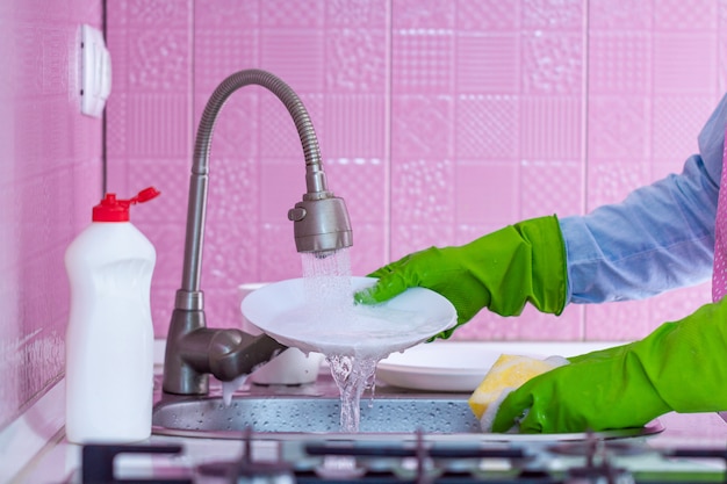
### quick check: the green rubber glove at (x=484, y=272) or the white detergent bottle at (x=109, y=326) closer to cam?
The white detergent bottle

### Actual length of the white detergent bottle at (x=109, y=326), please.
20.2 centimetres

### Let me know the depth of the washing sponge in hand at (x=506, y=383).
167.3 centimetres

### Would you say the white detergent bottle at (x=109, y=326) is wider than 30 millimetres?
Yes

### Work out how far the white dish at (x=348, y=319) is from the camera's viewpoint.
165.8 centimetres

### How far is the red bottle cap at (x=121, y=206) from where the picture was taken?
147.3 centimetres

